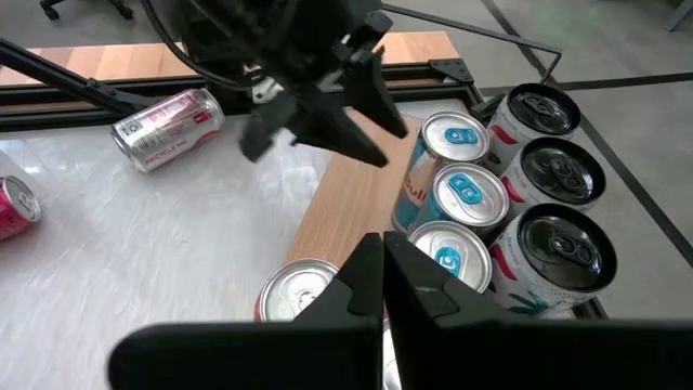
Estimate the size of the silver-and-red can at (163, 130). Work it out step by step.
Physical size ≈ 12.1 cm
Edges: (123, 151), (217, 104)
Size in pixels = √((217 - 123)² + (151 - 104)²) = 105 px
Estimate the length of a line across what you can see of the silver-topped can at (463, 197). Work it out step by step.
Physical size ≈ 5.0 cm
Edges: (430, 194), (508, 202)
Size in pixels = √((508 - 430)² + (202 - 194)²) = 78 px
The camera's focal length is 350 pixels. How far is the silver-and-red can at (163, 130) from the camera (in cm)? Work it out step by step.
Depth = focal length × physical size / size in pixels = 350 × 12.1 / 105 = 40.3 cm
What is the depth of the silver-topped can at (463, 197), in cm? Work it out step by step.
Depth = focal length × physical size / size in pixels = 350 × 5.0 / 78 = 22.4 cm
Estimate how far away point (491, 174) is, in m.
0.243
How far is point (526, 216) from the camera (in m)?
0.202
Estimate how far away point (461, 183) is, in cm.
23.9
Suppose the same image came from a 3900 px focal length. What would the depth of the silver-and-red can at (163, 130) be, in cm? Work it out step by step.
Depth = focal length × physical size / size in pixels = 3900 × 12.1 / 105 = 449.4 cm
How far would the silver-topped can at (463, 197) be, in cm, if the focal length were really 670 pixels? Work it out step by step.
Depth = focal length × physical size / size in pixels = 670 × 5.0 / 78 = 42.9 cm
